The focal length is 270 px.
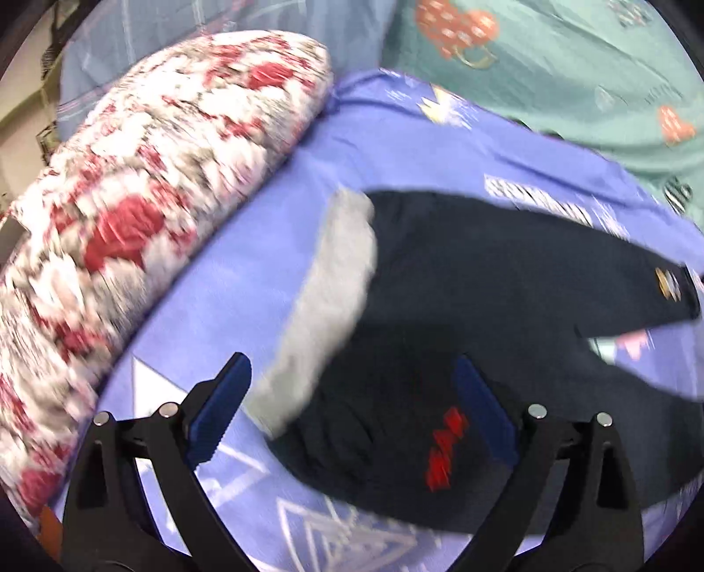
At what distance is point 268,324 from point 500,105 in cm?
57.9

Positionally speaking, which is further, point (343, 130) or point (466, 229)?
point (343, 130)

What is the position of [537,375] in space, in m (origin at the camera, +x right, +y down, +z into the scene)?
(0.143, 0.073, 0.163)

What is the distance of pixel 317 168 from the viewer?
321 millimetres

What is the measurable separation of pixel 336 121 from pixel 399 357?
1.334 ft

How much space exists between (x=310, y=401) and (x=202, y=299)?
0.145 metres

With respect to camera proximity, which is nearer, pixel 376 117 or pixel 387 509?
pixel 387 509

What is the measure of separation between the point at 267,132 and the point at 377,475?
0.353 meters

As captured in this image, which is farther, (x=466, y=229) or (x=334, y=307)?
(x=466, y=229)

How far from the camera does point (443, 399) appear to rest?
15.7 cm

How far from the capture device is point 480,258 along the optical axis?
9.18 inches

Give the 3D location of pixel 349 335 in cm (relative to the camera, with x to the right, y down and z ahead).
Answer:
(-0.2, 4.0, 19.5)

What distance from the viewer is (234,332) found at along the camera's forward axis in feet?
0.686

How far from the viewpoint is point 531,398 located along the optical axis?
0.153m

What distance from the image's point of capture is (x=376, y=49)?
1.124 feet

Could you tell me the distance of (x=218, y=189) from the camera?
23.8 cm

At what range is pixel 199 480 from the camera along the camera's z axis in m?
0.131

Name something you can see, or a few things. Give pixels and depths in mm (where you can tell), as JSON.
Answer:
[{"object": "grey lining band", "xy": [334, 299]}, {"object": "red-and-white floral pillow", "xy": [144, 207], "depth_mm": 175}, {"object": "dark navy pants", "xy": [506, 282], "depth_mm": 215}, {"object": "purple bedsheet", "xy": [246, 273], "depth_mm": 244}, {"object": "teal printed sheet", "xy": [572, 71]}]
